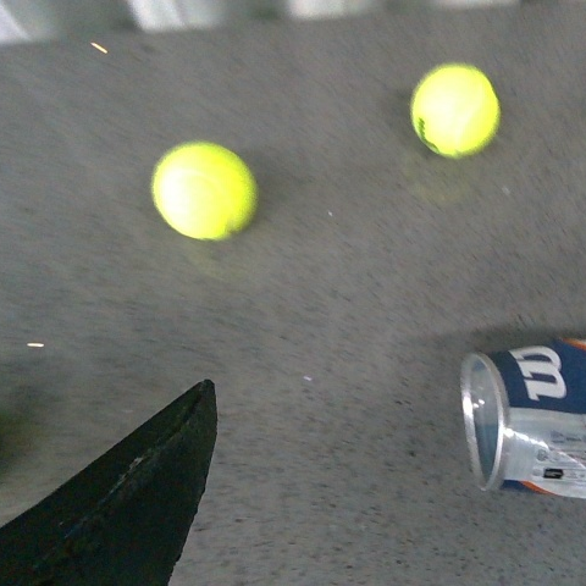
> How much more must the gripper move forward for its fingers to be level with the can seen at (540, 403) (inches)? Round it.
4 in.
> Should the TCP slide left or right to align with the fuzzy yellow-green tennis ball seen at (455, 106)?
Right.
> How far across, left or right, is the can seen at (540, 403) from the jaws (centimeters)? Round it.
8 cm right.
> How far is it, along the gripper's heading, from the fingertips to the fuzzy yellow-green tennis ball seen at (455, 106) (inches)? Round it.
12 in.
